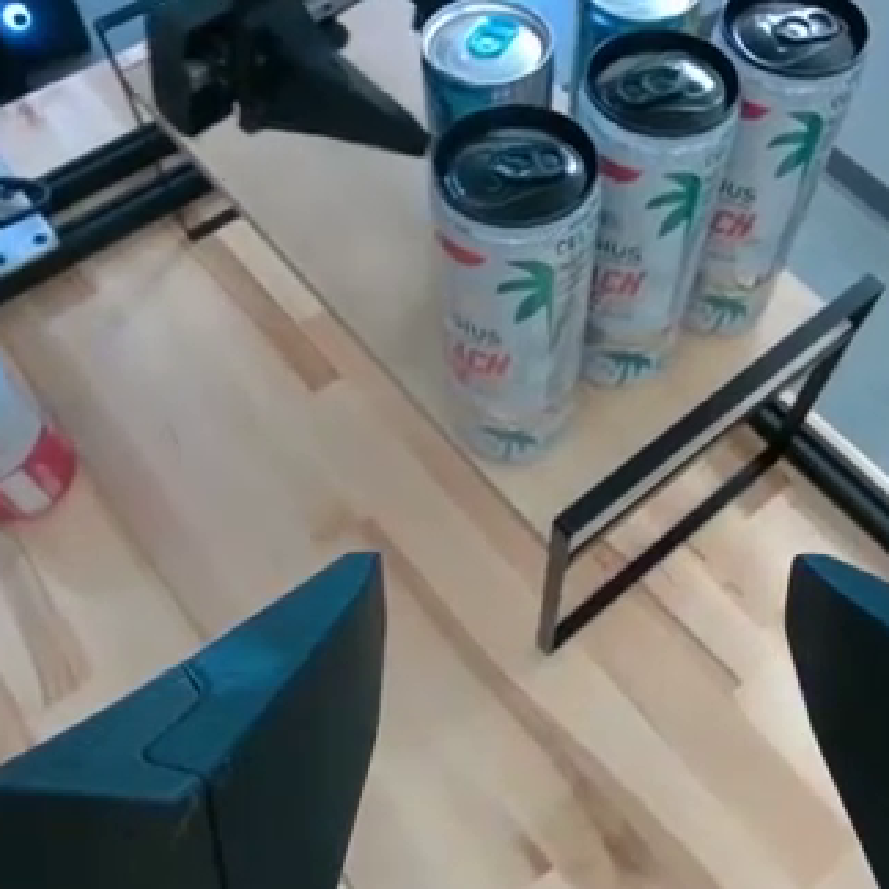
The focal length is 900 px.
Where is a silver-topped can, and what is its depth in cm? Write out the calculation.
Position in the image: (484, 39)
Endpoints: (423, 70), (554, 57)
Span in pixels = sqrt((554 - 423)^2 + (70 - 57)^2) = 132 px
Physical span: about 4.5 cm
Depth = focal length * physical span / span in pixels = 900 * 4.5 / 132 = 30.7 cm
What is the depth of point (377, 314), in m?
0.452
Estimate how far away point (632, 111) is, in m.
0.303
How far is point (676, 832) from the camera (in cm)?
47.3
